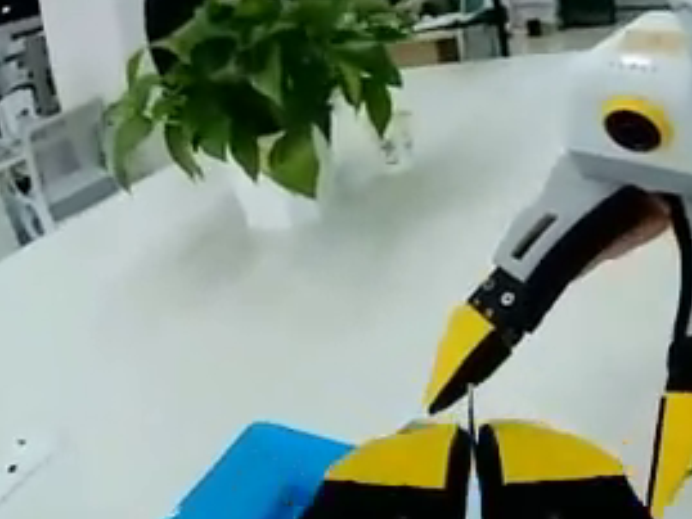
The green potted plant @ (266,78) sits 19.8 inches from the camera.
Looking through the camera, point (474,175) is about 27.9 inches away.
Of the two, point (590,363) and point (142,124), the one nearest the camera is point (590,363).
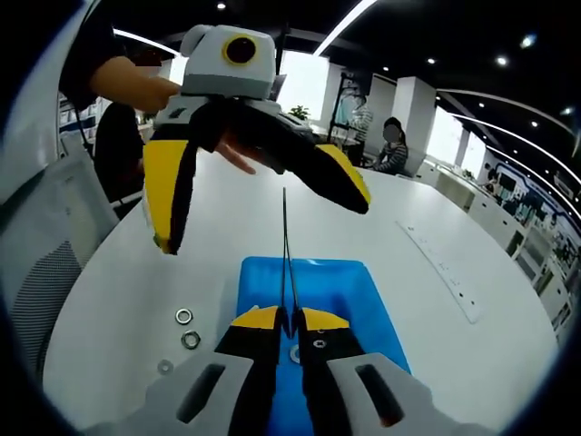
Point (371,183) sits 24.7 inches from the camera.
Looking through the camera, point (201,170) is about 19.3 inches away.
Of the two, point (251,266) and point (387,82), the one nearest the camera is point (251,266).
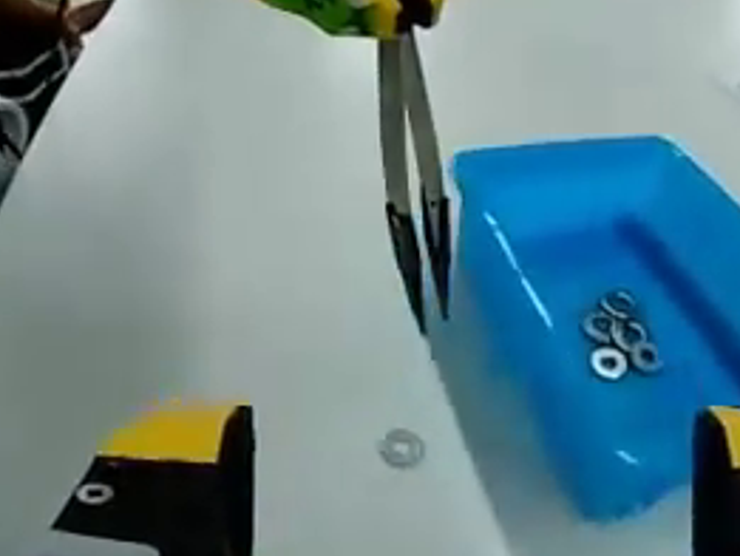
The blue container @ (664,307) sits 10.1 inches from the camera.
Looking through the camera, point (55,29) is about 34.7 inches away.
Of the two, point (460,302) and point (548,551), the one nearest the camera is point (548,551).
